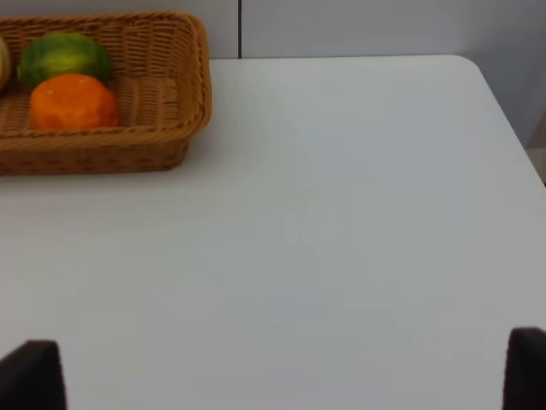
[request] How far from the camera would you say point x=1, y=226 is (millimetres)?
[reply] approx. 489mm
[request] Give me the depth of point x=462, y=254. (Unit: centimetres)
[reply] approx. 48.4cm
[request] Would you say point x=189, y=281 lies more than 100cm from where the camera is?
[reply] no
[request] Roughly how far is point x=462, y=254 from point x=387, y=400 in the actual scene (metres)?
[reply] approx. 0.152m
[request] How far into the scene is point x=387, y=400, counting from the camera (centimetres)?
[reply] approx. 39.2cm
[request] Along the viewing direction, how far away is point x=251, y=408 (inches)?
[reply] approx. 15.1in
